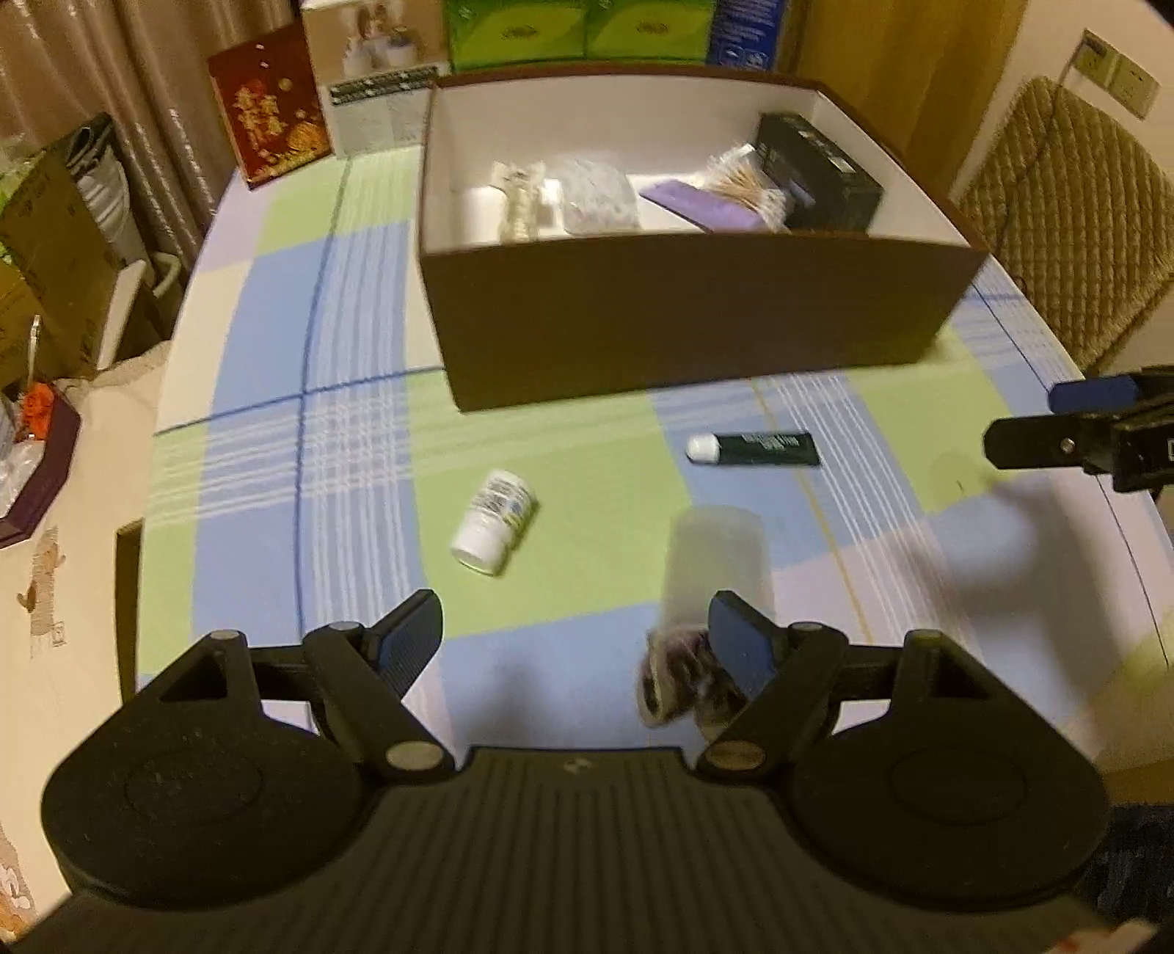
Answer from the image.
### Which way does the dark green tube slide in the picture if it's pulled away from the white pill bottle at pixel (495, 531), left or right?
right

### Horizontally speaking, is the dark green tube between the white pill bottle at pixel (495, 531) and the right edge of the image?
yes

